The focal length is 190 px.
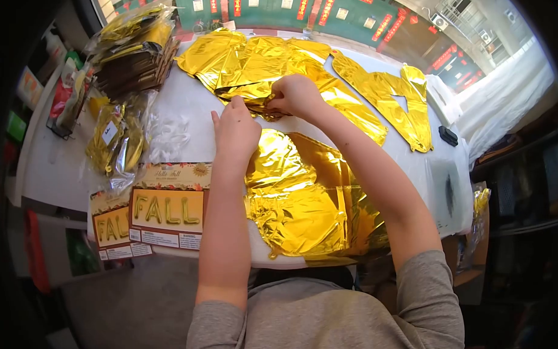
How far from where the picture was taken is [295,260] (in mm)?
322

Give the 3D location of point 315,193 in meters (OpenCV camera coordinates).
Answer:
(0.069, 0.036, 0.353)

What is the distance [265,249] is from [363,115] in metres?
0.377

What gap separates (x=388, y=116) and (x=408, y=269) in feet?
1.284

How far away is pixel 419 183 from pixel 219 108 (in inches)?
20.53

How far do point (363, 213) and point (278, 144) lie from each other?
0.729 feet

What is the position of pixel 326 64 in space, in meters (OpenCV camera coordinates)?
(0.129, -0.306, 0.444)

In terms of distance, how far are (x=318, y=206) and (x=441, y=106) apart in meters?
0.602

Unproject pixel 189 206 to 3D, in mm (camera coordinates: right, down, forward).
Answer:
(-162, 56, 308)

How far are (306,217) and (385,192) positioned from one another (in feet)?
0.500

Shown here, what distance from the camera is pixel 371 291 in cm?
86.3

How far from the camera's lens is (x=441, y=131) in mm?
443

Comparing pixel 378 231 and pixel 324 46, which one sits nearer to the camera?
pixel 378 231

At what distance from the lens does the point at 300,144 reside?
1.393 feet

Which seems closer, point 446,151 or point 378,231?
point 378,231

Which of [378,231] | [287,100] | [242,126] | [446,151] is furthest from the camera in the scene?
[446,151]

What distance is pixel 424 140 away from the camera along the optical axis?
1.375 ft

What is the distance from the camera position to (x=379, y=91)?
44.6cm

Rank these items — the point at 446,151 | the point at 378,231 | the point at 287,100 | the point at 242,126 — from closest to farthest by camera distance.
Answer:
the point at 242,126 → the point at 287,100 → the point at 378,231 → the point at 446,151

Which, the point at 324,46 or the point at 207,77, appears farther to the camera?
the point at 324,46

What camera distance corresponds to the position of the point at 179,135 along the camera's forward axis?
0.344m

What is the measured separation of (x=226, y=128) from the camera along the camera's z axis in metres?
0.283

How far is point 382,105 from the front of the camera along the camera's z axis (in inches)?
16.97
